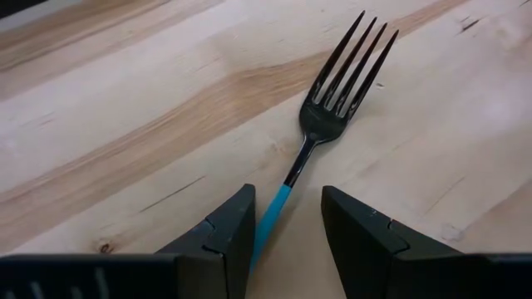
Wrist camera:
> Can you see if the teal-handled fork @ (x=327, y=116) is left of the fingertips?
no
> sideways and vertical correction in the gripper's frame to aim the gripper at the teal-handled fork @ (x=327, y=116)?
right: 0.5 inches, up: 1.3 inches
